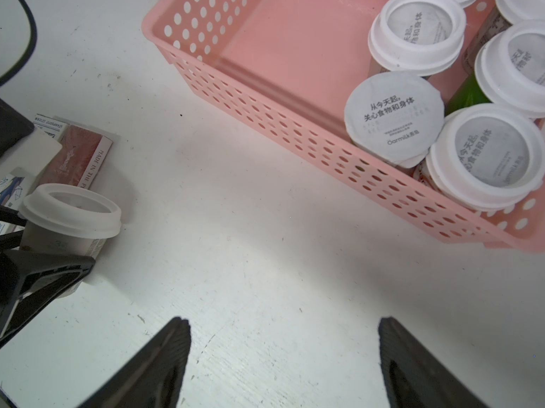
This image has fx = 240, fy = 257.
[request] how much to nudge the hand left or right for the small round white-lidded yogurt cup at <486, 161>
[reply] Right 14.5 centimetres
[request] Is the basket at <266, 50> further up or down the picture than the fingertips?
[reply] Up
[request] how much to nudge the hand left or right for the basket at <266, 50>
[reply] Left 1.7 centimetres
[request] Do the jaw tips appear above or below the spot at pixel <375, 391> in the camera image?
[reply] Above
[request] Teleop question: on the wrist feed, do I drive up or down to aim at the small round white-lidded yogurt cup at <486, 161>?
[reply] Up
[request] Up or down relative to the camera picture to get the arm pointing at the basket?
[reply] Up
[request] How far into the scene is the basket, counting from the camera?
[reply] About 29.0 centimetres
